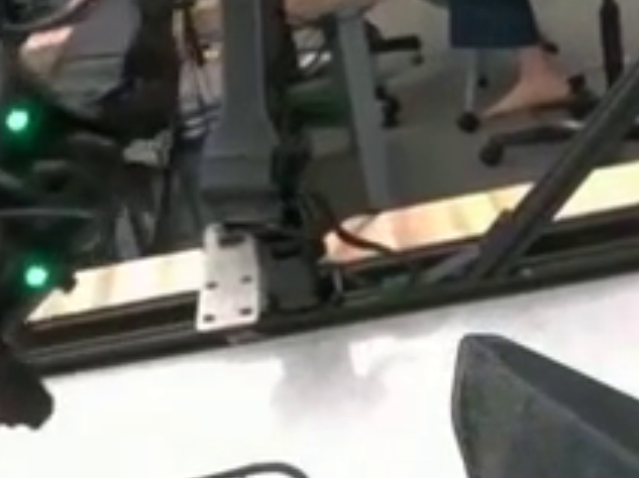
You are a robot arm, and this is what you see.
What's the spatial distance between the spot at pixel (x=171, y=46) and the spot at pixel (x=319, y=270)? (in mm) A rough figure will do.
260 millimetres
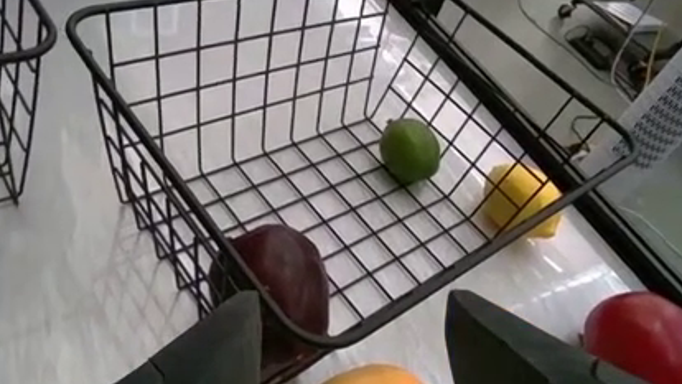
What's the spatial distance between the spot at pixel (x=10, y=251) and the spot at pixel (x=89, y=89)? (in mm) A rough figure will do.
169 millimetres
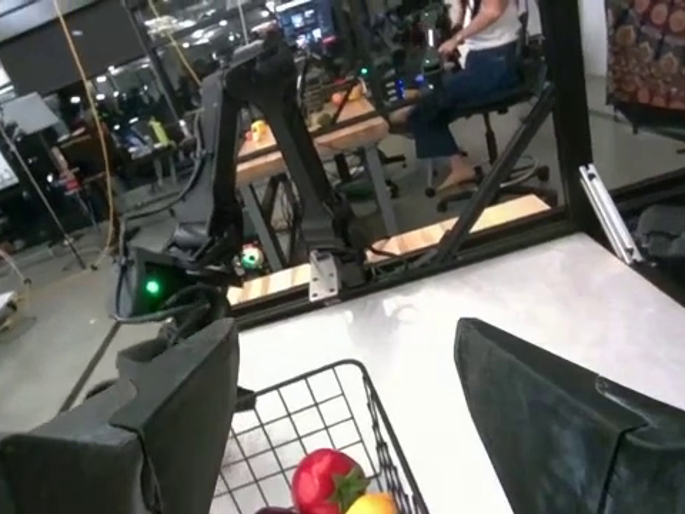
What's the spatial distance between the spot at pixel (x=662, y=150) and the spot at pixel (x=497, y=67)? (in mm) A rough figure will do.
1066 millimetres
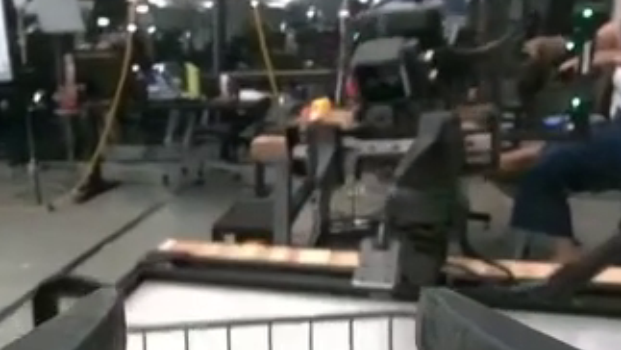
What's the spatial distance between the spot at pixel (x=608, y=206) and the spot at pixel (x=248, y=227)? (in mm) A rough figure will do.
1828 millimetres
